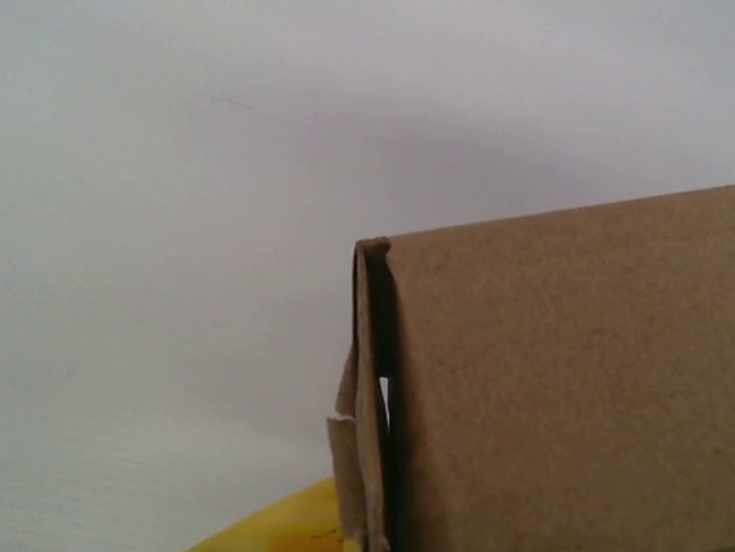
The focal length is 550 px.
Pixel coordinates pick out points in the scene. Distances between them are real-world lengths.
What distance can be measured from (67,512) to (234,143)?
0.169 m

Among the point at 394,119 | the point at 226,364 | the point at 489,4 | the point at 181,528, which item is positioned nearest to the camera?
the point at 181,528

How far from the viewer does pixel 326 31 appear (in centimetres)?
31.4

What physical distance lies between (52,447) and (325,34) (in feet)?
0.807

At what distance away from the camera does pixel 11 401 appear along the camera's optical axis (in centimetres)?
19.6

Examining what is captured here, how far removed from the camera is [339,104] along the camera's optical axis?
0.968 ft

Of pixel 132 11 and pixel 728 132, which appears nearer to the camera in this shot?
pixel 132 11

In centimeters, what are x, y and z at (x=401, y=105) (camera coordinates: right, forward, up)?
(1.9, 30.8, 9.4)

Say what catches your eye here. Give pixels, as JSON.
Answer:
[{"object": "paper box", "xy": [612, 404]}]

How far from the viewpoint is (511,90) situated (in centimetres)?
34.0

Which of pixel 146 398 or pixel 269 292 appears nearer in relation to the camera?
pixel 146 398

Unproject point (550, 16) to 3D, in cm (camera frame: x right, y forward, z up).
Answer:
(12.8, 38.3, 18.1)

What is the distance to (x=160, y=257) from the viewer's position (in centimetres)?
23.3

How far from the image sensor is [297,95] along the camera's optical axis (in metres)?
0.289

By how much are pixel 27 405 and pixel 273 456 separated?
0.090 metres

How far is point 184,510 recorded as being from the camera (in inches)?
7.77

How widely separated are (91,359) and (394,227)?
5.72 inches

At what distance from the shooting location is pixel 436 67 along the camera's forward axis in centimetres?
32.8
